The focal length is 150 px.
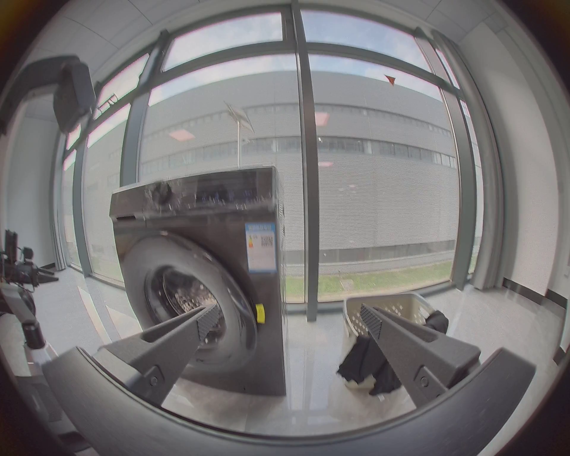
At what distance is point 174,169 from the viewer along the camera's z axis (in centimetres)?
96.2

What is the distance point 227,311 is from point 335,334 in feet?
2.484

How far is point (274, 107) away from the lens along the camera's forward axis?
2.873 ft

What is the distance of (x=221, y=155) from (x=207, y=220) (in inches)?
32.09

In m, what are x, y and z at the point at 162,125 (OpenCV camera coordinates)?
(-1.000, -0.840, 0.898)

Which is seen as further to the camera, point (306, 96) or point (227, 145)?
point (227, 145)

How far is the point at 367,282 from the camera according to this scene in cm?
103.9

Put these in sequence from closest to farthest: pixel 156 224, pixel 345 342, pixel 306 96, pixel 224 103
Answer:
pixel 156 224, pixel 345 342, pixel 306 96, pixel 224 103

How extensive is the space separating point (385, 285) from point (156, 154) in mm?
2111

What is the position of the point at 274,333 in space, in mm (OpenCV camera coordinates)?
(-30, 286, 370)

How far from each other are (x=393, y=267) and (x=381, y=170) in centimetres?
72.6

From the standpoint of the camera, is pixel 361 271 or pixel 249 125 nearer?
pixel 249 125

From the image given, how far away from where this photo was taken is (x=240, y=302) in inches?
12.39

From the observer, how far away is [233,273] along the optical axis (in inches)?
13.69

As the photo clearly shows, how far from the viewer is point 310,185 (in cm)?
81.0

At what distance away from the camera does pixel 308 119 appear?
75.4 centimetres

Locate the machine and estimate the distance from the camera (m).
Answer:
(196, 238), 0.338 m

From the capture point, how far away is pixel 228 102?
870mm
